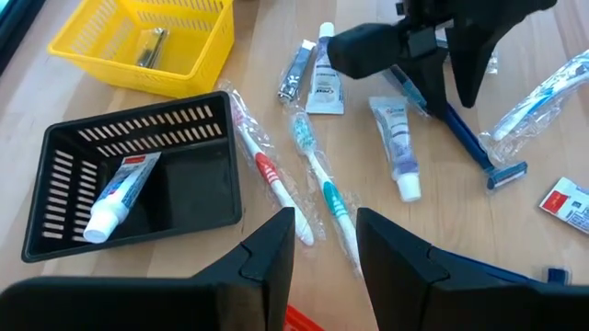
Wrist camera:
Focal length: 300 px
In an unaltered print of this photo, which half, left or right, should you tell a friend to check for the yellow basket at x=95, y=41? Left
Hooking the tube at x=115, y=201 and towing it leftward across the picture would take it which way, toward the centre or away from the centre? Away from the centre
